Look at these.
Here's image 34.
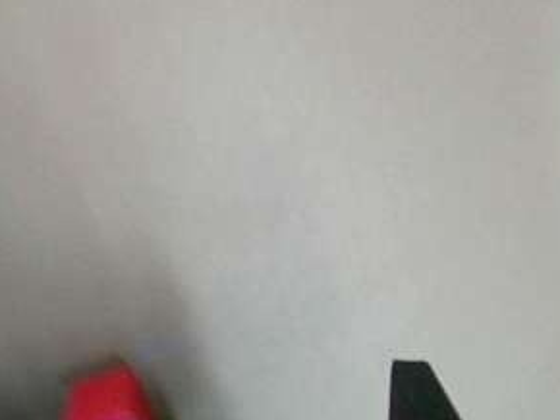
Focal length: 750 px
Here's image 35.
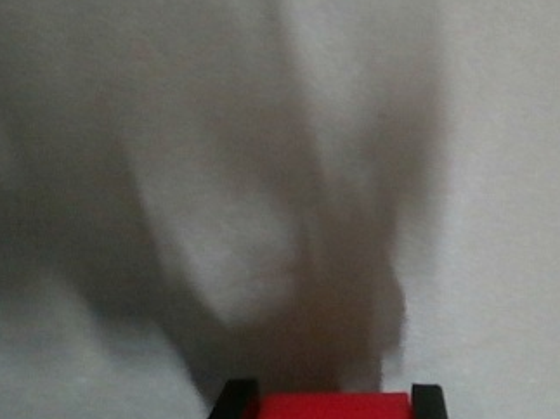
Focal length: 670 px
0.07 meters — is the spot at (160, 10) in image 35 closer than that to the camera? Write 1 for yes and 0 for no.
0

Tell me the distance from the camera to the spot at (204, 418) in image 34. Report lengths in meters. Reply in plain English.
The depth of the spot at (204, 418) in image 34 is 0.442 meters.

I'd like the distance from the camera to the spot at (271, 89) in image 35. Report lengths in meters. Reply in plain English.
The depth of the spot at (271, 89) in image 35 is 0.144 meters.

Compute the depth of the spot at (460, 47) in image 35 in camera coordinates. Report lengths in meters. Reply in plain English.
The spot at (460, 47) in image 35 has a depth from the camera of 0.144 meters.

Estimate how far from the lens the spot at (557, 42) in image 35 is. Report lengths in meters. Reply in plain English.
From where the picture was taken, the spot at (557, 42) in image 35 is about 0.145 meters away.

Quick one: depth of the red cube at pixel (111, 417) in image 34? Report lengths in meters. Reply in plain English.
The range from the camera to the red cube at pixel (111, 417) in image 34 is 0.383 meters.

